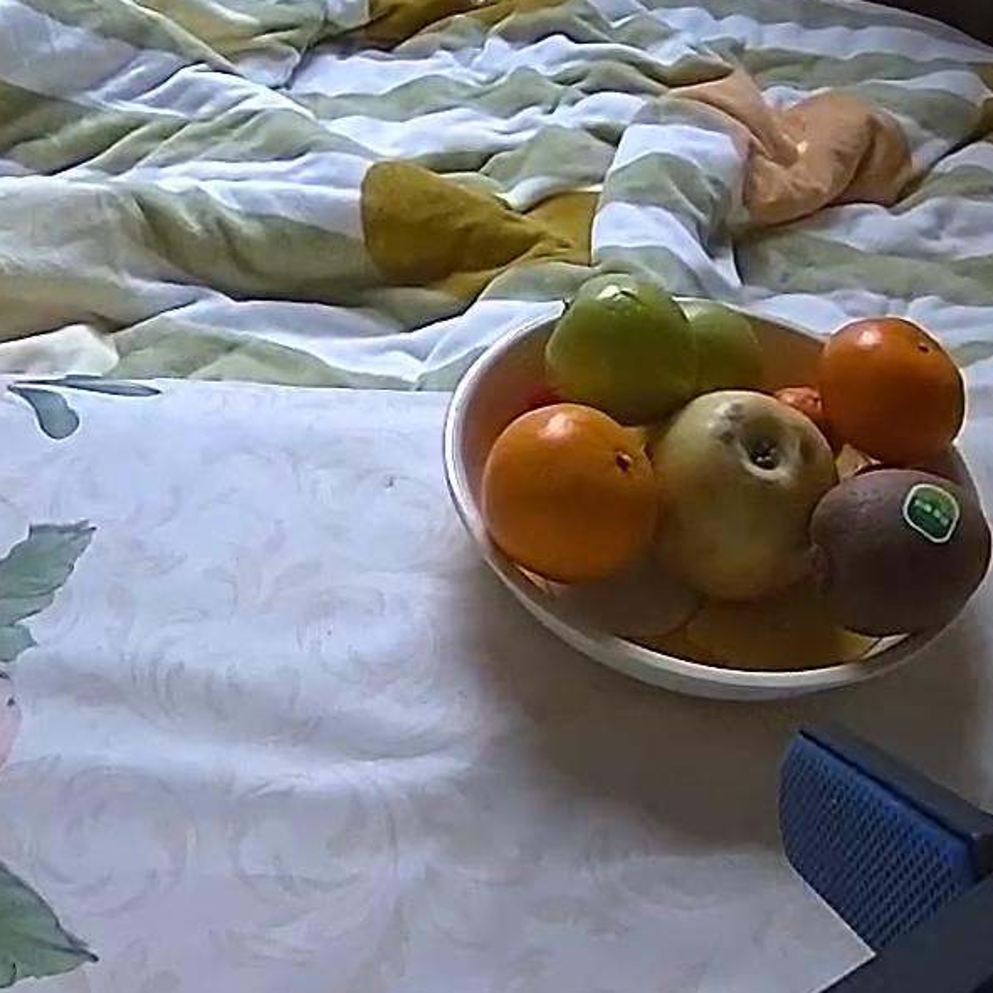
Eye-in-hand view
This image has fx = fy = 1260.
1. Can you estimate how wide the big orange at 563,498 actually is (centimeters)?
5.4 centimeters
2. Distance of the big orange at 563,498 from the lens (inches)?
14.6 inches
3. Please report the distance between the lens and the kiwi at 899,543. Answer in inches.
13.9 inches
